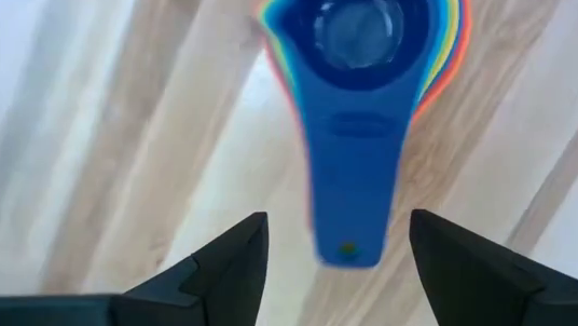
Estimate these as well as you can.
<question>Has point x=137, y=186 got more than 36 cm of space between it and the camera?
(1) No (2) Yes</question>
<answer>(1)</answer>
<question>Report the depth value at point x=550, y=36.
(1) 33.0 cm (2) 60.2 cm (3) 18.1 cm</question>
<answer>(3)</answer>
<question>Tell me the distance between the camera and point x=193, y=114.
(1) 33.5 cm (2) 20.5 cm</question>
<answer>(2)</answer>
<question>Straight-line distance, point x=550, y=36 to point x=165, y=199?
(1) 23.5 cm (2) 36.0 cm</question>
<answer>(1)</answer>
<question>Please determine how far apart point x=137, y=186 and point x=475, y=164 are.
(1) 6.4 cm (2) 19.6 cm (3) 34.3 cm (4) 11.2 cm</question>
<answer>(2)</answer>
